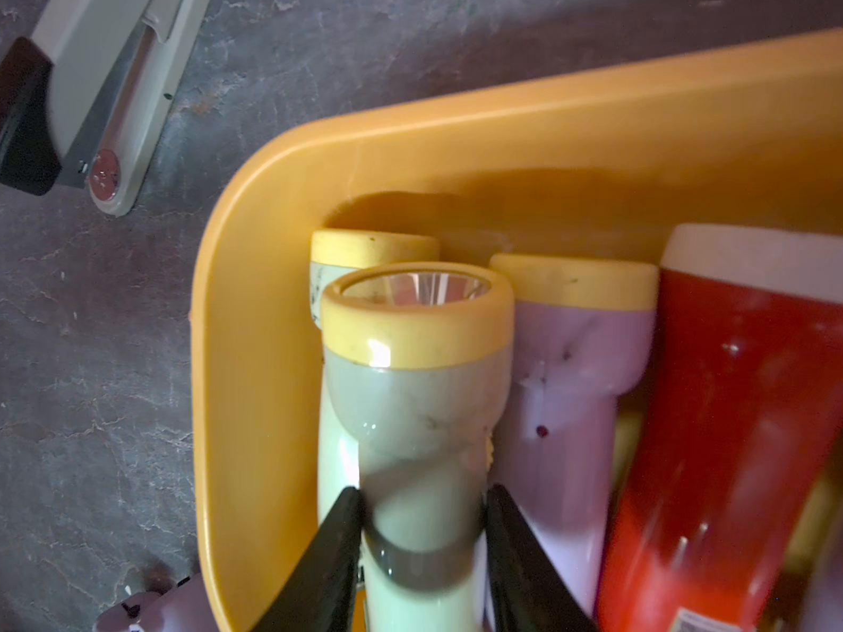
**If motion from the pale green flashlight near column 412, row 407's position to the lilac flashlight near column 573, row 371's position continued one more equal step, would it end up to the left or right of the lilac flashlight near column 573, row 371? Return JSON.**
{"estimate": "right"}

**If someone pokes the right side of the lilac flashlight near column 573, row 371 from the camera's perspective, does it slide farther or closer with respect to the pale green flashlight near column 412, row 407? Return JSON.**
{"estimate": "closer"}

